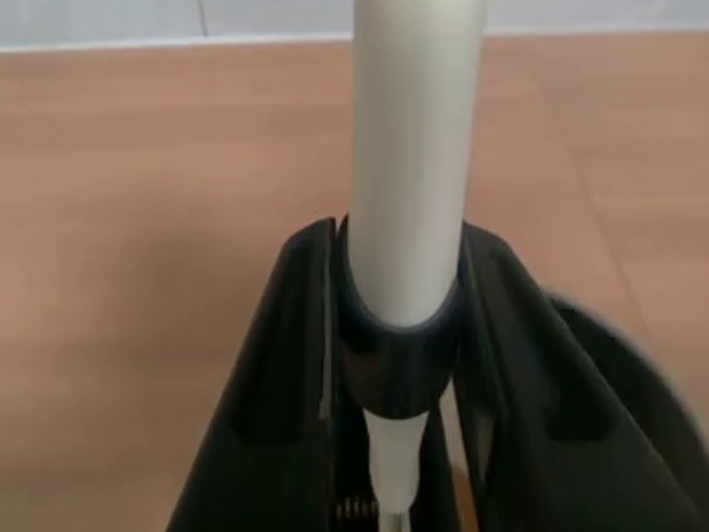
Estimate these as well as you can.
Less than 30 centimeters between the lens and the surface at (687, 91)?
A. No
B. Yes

A

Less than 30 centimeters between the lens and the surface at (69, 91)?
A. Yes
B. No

B

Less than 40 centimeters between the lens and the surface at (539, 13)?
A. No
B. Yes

A

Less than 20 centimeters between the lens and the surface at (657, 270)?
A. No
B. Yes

A

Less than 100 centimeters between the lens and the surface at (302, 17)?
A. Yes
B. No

A

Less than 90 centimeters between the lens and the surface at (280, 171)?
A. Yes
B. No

A

